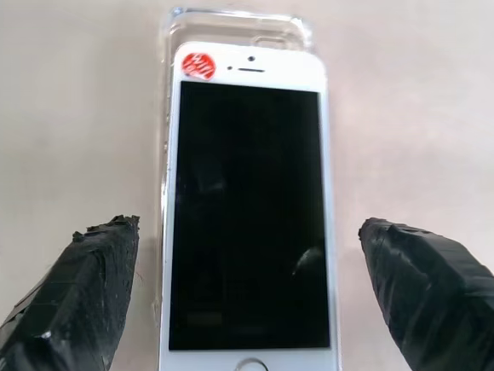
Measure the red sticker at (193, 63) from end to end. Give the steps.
Real size ≈ 1.2 cm
Edge pixels: (181, 60), (215, 68)
Size in the image = √((215 − 181)² + (68 − 60)²) = 35 px
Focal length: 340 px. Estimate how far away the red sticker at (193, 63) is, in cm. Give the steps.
Depth = focal length × real size / size in the image = 340 × 1.2 / 35 = 11.7 cm
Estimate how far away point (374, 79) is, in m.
0.133
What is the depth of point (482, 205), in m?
0.127
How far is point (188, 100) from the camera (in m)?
0.110
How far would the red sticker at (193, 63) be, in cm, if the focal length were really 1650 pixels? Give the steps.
Depth = focal length × real size / size in the image = 1650 × 1.2 / 35 = 56.6 cm
